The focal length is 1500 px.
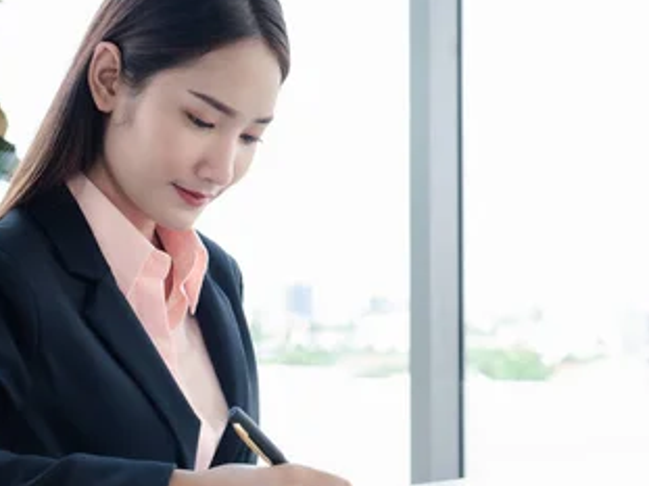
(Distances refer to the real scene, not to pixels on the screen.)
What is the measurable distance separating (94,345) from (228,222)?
1.95 meters

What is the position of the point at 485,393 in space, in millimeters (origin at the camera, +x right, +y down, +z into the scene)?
(335, 314, 3104)

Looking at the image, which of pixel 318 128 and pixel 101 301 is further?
pixel 318 128

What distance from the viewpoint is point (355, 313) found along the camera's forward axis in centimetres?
322

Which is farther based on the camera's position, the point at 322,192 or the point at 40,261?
the point at 322,192

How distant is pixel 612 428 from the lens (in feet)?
9.48

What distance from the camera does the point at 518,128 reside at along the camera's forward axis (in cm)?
304

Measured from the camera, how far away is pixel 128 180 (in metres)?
1.66

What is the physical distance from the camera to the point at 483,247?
312cm

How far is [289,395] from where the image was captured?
3.32 metres

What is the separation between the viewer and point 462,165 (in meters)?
3.15

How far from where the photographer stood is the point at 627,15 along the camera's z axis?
9.42ft

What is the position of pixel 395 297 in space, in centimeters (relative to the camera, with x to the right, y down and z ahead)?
(15, 12, 319)

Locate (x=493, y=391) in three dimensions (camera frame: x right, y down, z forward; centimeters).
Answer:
(35, 31, 309)

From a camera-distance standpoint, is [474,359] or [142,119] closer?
[142,119]

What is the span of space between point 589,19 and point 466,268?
0.59m

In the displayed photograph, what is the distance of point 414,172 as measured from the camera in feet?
10.2

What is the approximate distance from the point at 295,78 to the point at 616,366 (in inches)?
38.9

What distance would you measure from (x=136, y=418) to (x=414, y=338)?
165 cm

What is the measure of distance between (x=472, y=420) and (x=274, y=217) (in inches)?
25.1

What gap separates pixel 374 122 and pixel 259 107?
1.58m
